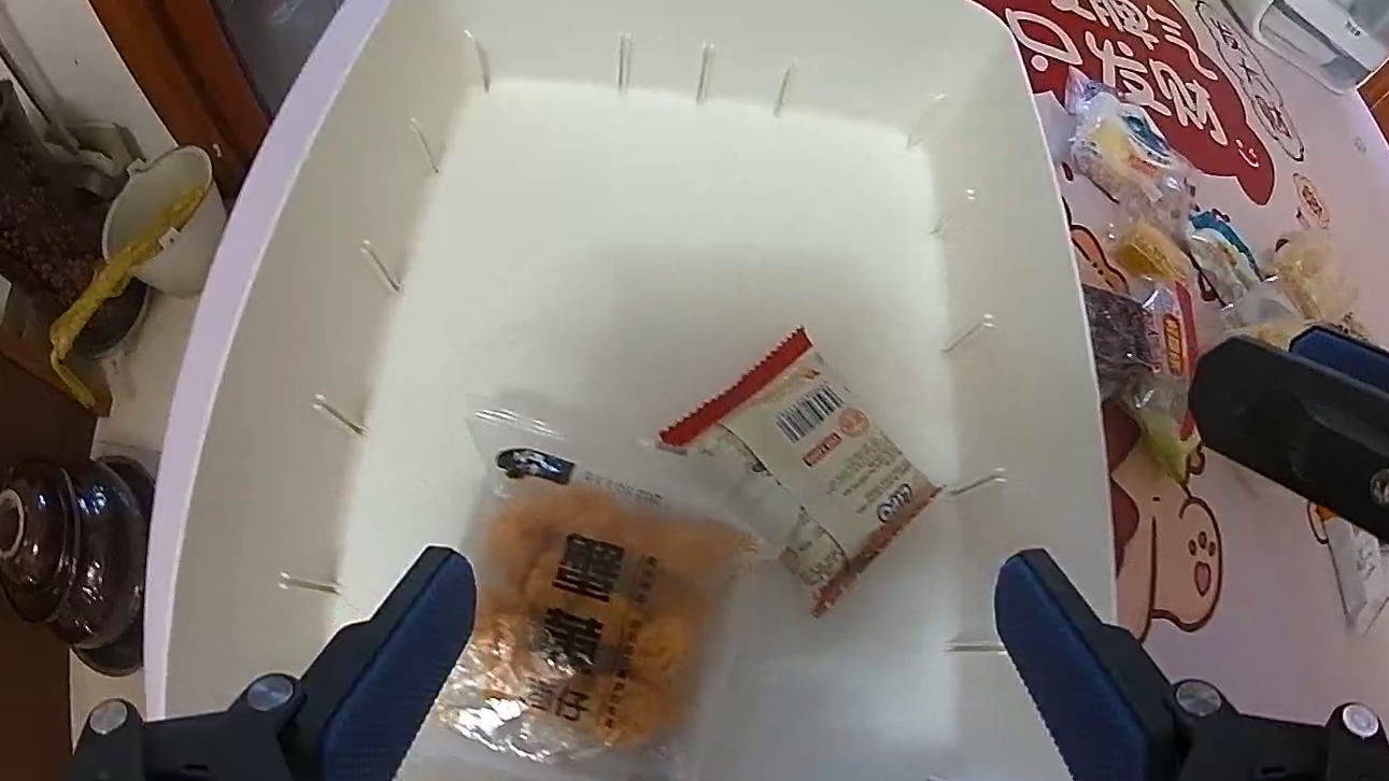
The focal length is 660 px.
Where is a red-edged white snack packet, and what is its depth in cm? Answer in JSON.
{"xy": [782, 438], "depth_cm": 22.4}
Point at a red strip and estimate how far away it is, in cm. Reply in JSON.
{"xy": [746, 388], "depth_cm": 23.2}
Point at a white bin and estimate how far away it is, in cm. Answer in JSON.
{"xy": [591, 170], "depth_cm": 26.7}
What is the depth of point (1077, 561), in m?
0.161
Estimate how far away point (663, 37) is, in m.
0.259
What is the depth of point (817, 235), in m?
0.272
